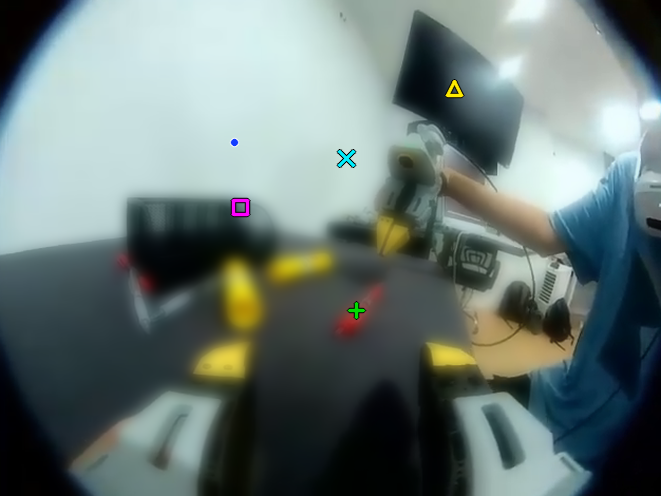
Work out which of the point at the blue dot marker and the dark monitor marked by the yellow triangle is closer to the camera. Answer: The dark monitor marked by the yellow triangle.
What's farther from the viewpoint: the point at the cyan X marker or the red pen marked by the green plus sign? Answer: The point at the cyan X marker.
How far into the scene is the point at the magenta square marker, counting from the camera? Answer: 40.6 cm.
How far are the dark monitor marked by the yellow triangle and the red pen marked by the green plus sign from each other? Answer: 70.5 cm.
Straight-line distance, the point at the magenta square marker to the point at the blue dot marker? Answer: 43.0 cm.
